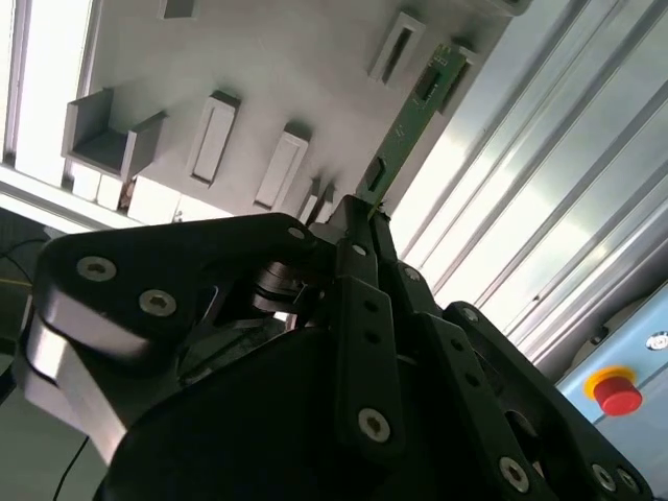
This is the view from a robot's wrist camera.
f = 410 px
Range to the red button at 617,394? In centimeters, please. 29.9 cm.
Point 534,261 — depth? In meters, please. 0.312 m from the camera.
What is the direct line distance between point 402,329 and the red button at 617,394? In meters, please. Straight line: 0.285 m.
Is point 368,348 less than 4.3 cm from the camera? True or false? false
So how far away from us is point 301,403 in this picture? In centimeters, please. Roughly 7.0 cm from the viewpoint.
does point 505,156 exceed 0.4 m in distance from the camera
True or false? false
